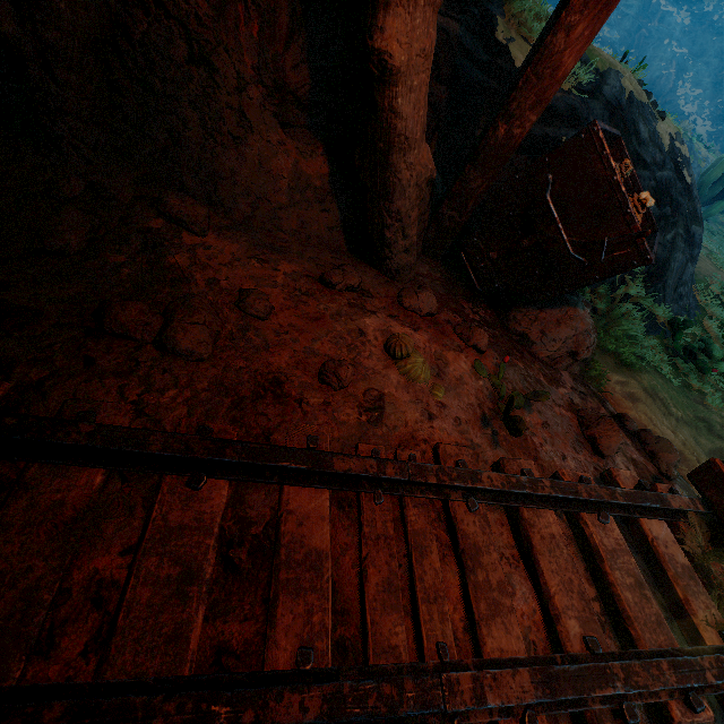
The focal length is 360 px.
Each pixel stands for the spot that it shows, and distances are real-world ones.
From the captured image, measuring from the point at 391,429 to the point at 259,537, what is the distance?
815 mm

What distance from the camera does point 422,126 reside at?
212 centimetres

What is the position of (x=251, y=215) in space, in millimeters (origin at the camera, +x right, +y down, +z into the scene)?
(-723, -960, 2373)

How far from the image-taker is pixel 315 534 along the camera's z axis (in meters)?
1.36

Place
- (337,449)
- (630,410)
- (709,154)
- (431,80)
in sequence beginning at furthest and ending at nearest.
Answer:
(709,154)
(630,410)
(431,80)
(337,449)

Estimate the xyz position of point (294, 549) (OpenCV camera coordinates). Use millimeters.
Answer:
(-243, 675, 1305)

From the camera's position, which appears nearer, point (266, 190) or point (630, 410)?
point (266, 190)

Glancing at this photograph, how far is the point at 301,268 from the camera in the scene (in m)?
2.27

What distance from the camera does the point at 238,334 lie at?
187 centimetres

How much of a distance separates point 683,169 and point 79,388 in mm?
8461

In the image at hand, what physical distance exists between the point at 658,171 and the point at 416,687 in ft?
22.1

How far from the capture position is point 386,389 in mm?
2020

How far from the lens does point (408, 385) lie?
2107mm

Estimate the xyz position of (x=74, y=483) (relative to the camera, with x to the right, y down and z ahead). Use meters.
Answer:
(-0.96, 0.40, 1.20)

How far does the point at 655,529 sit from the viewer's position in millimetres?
2006

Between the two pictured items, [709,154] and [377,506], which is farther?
[709,154]

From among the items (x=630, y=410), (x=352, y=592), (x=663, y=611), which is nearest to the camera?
(x=352, y=592)

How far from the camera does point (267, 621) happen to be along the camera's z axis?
1.16m

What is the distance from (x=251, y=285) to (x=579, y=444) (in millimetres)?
2422

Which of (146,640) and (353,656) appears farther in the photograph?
(353,656)

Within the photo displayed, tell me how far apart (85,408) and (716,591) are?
121 inches

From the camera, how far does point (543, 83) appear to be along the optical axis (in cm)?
226

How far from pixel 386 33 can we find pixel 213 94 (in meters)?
1.03
